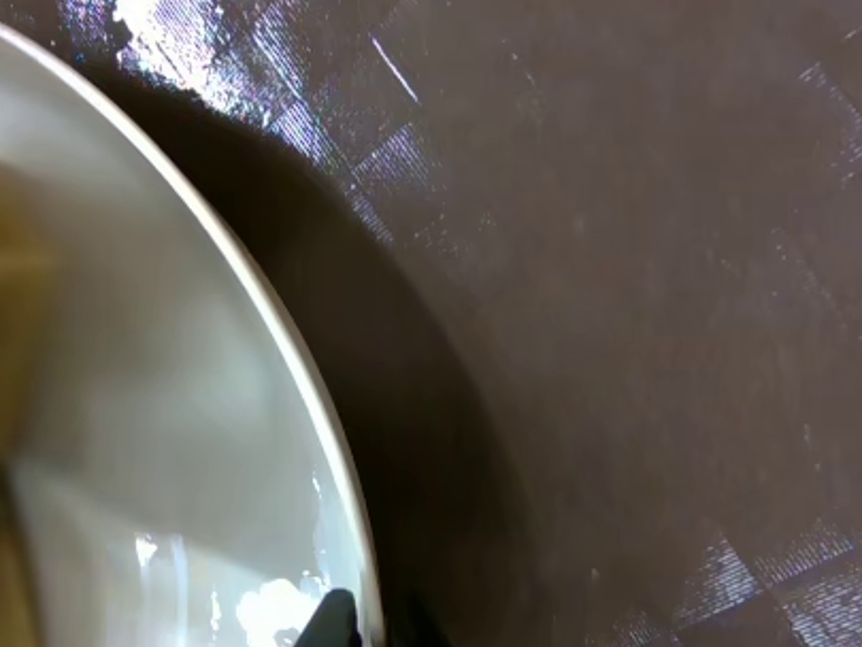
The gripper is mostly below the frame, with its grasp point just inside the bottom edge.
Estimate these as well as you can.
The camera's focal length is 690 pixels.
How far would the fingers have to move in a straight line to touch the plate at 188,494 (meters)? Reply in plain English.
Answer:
About 0.036 metres from the plate at 188,494.
